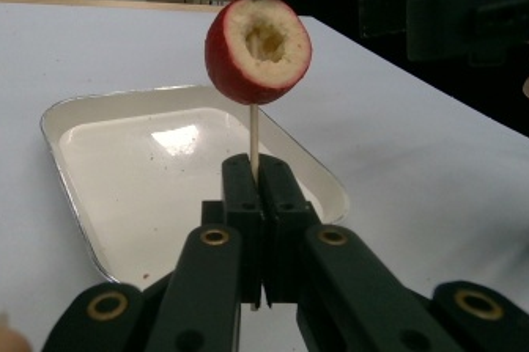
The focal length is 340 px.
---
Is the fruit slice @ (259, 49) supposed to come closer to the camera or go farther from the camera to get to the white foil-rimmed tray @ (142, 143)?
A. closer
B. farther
B
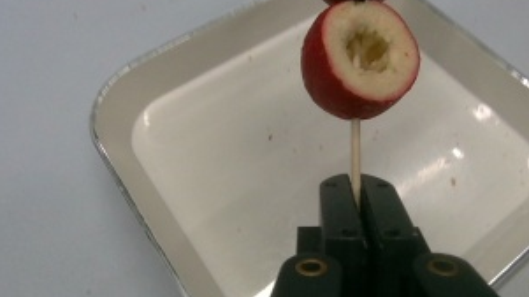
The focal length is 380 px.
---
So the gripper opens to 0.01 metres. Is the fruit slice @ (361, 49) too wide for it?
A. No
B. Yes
B
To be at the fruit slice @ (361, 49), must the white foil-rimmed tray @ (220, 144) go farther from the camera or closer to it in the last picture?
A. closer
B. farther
A
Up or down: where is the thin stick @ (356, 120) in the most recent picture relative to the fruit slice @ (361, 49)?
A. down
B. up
A
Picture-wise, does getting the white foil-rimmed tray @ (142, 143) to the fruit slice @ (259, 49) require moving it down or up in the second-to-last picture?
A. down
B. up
B
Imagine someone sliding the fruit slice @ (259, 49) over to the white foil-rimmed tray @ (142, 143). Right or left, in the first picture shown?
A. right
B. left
B
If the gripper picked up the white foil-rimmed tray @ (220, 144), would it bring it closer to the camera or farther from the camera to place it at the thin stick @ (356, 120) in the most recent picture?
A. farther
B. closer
B
